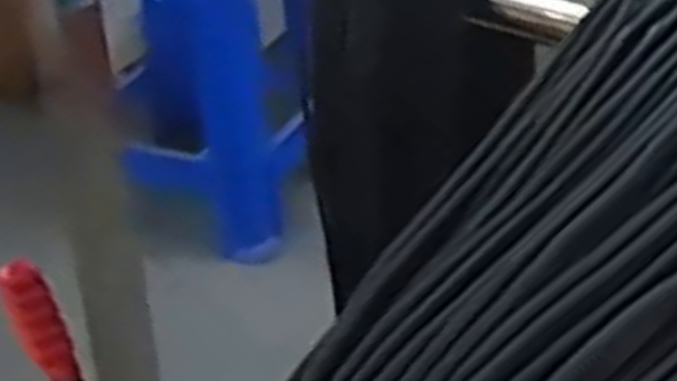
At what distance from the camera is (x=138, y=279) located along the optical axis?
203.8cm

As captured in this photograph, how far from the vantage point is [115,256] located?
2.069 m

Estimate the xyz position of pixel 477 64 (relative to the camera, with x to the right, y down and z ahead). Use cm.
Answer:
(7.2, -6.5, 59.6)

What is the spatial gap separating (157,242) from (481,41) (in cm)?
150.1

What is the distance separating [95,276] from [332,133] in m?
1.573

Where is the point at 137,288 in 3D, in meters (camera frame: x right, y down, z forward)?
(-0.351, 0.172, 2.036)

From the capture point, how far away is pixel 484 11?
23.23 inches

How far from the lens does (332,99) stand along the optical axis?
2.013 feet

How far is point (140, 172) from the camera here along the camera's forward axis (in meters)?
2.000

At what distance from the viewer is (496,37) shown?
0.592 metres

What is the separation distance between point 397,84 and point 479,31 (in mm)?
50

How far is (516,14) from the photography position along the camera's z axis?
592mm

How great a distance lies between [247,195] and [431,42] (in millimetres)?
1437

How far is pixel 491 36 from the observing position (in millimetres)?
592

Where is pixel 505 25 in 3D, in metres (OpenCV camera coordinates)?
(0.086, -0.085, 0.591)

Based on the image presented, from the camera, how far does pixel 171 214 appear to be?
6.665ft
